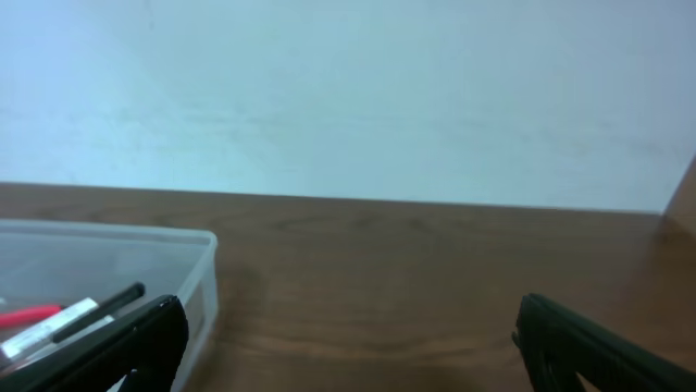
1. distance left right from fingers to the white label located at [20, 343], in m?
Just about 0.303 m to the left.
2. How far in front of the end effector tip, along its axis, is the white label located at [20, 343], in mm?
165 mm more.
